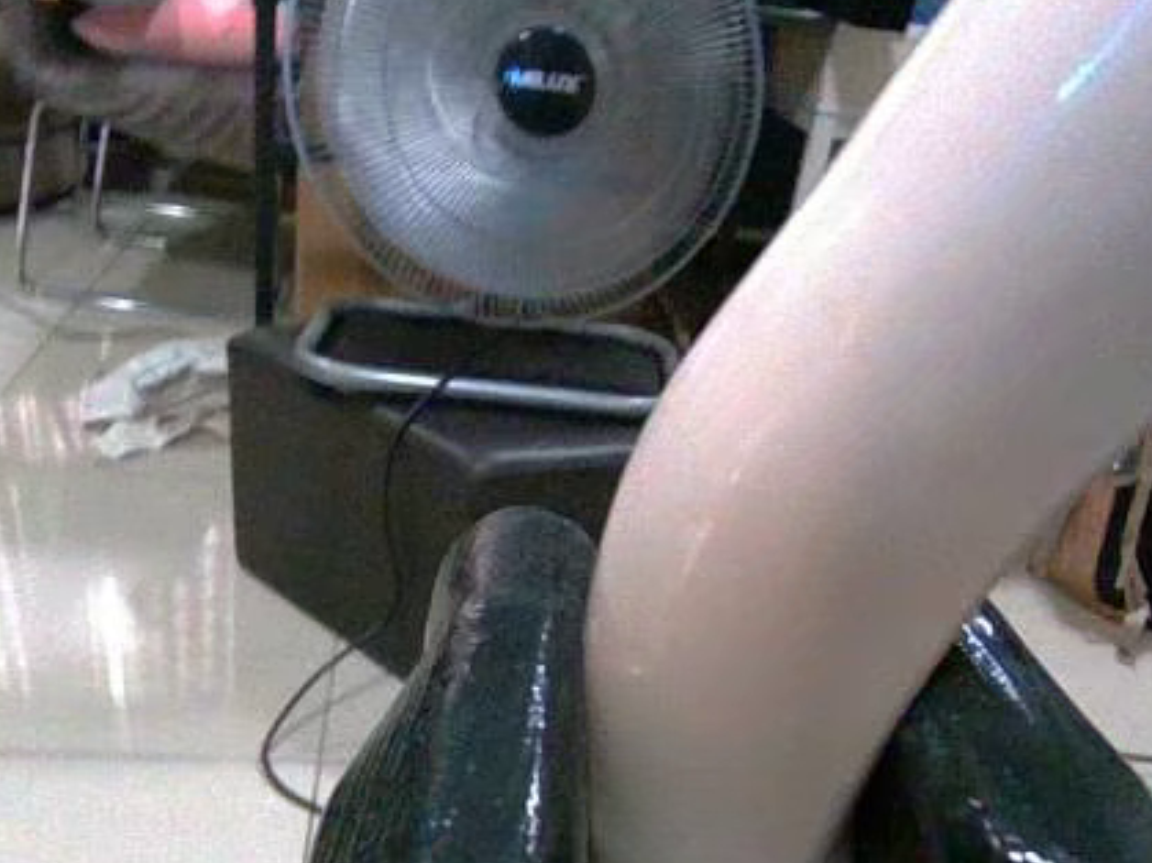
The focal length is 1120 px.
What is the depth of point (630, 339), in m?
1.184
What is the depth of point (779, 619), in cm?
6.4
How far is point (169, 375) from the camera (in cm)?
144.2
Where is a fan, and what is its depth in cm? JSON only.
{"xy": [526, 56], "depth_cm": 95.0}
